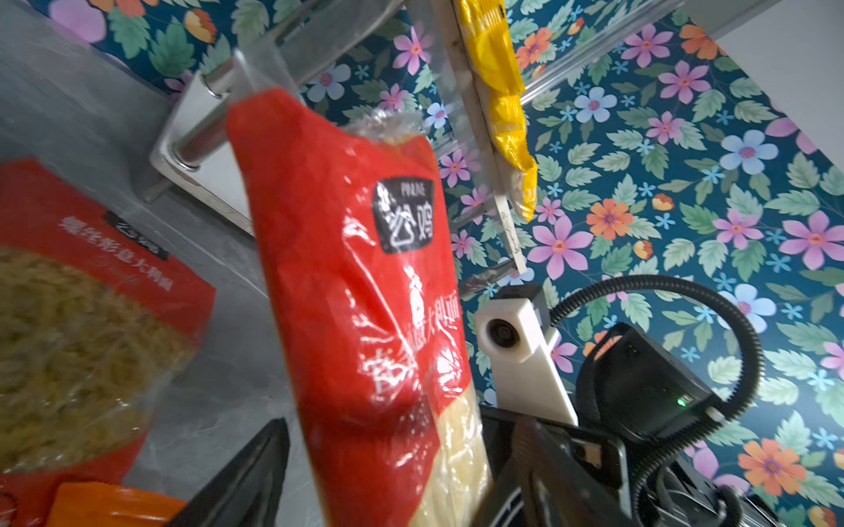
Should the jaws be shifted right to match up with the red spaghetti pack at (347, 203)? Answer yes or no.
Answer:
no
